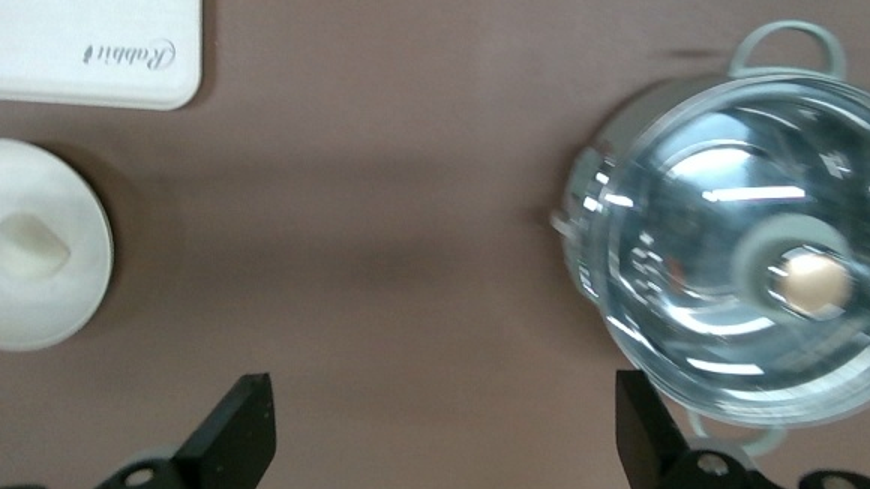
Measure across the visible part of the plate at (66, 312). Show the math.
Real size ~ 17.9 cm
Edges: (56, 344), (57, 158)
Size in pixels = sqrt((57 - 56)**2 + (344 - 158)**2) = 186 px
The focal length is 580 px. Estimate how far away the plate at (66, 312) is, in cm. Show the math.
Distance from the camera = focal length * real size / size in pixels = 580 * 17.9 / 186 = 55.8 cm
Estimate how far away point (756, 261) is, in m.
0.351
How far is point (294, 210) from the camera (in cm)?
53.9
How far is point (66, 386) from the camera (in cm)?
57.6
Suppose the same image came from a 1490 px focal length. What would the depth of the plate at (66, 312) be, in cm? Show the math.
Distance from the camera = focal length * real size / size in pixels = 1490 * 17.9 / 186 = 143.4 cm
